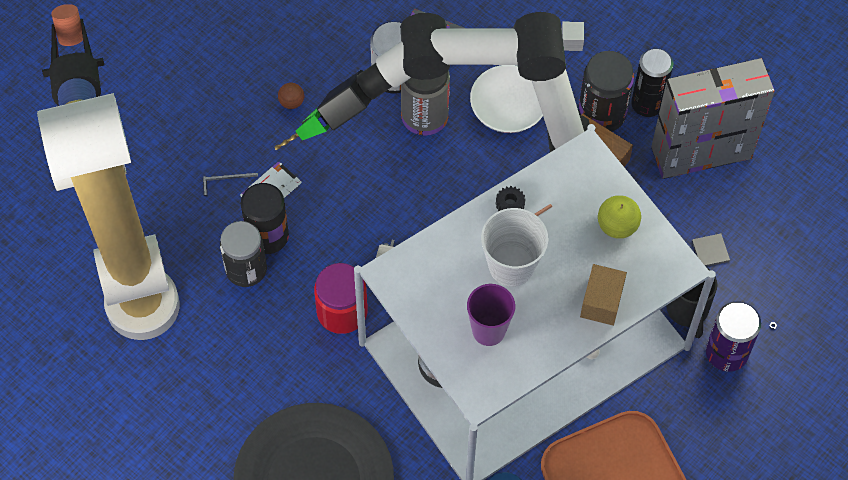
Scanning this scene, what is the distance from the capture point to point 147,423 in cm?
284.3

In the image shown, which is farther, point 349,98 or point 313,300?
point 313,300

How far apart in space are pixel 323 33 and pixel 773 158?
30.06 inches

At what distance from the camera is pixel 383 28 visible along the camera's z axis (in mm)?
3019

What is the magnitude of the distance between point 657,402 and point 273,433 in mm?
579

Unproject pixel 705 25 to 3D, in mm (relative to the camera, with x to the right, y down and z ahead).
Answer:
(468, -356, 3154)

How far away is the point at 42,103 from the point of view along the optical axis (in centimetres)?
308.3

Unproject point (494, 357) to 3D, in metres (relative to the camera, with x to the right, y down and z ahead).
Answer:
(0.097, 0.161, 2.604)

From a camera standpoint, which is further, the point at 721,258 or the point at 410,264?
the point at 721,258

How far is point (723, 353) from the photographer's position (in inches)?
111.26

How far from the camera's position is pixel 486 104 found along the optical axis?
308.0 cm

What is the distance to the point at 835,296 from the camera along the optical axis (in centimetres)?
293.9

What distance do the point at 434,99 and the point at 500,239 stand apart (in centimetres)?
38.4

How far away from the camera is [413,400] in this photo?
9.353 feet

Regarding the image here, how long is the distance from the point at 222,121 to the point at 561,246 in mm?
681

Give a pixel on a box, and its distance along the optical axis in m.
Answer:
(711,118), 2.879 m

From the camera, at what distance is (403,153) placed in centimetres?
304.6

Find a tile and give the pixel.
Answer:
(711,250)

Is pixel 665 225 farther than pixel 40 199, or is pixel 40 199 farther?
pixel 40 199
